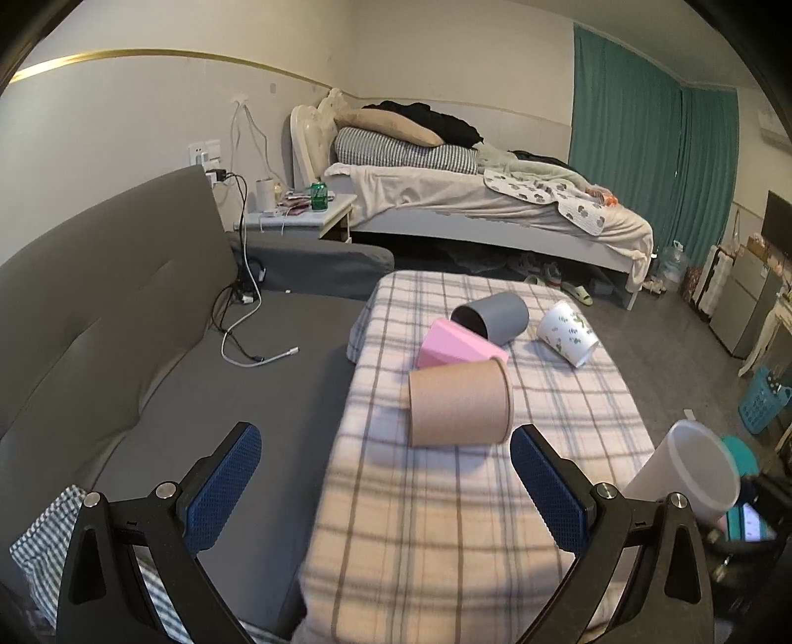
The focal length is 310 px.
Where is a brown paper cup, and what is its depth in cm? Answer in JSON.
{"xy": [460, 403], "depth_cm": 25.0}
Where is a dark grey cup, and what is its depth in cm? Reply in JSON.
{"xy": [499, 318], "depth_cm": 37.6}
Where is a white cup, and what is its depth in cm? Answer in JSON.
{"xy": [565, 329], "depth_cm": 37.6}
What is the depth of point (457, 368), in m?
0.273
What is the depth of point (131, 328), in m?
0.515
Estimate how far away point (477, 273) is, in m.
1.773
